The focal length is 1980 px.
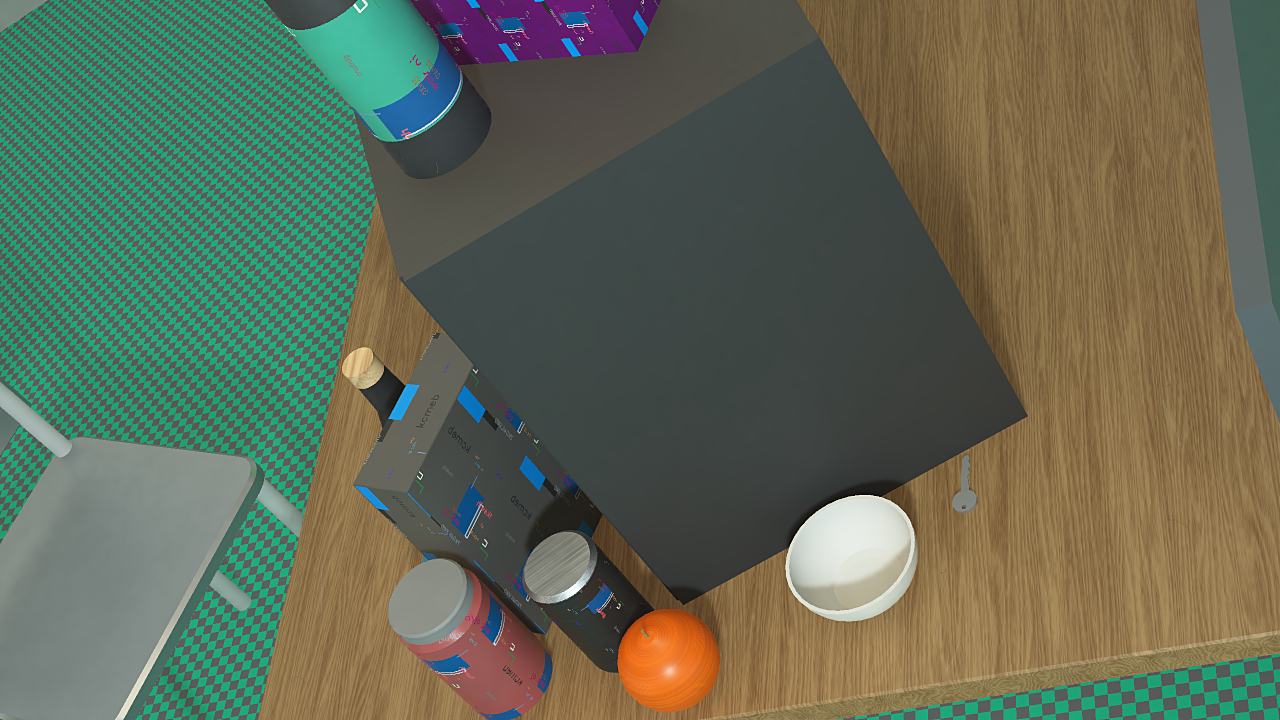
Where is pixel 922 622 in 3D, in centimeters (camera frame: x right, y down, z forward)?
(21.5, 20.0, 150.5)

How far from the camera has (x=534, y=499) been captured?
164.1 centimetres

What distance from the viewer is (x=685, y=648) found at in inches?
59.49

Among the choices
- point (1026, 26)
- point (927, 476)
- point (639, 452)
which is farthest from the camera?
point (1026, 26)

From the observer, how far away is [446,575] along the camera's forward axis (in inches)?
61.32

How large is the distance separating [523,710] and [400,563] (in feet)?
0.79

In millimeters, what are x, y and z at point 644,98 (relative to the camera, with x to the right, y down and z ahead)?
(3, -175, 1322)

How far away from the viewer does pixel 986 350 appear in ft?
4.96

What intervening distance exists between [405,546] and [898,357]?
544mm

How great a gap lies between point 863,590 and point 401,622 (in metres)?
0.36

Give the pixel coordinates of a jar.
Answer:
(470, 639)

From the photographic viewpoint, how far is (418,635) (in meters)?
1.53

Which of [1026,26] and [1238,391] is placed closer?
[1238,391]

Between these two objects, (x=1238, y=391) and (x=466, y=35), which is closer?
(x=466, y=35)

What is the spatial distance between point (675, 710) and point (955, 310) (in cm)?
37.5

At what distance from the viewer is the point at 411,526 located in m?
1.57

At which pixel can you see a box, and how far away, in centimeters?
(471,478), 157.3 centimeters

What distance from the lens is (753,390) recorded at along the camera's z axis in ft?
4.84

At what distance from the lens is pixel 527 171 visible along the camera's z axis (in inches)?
52.47
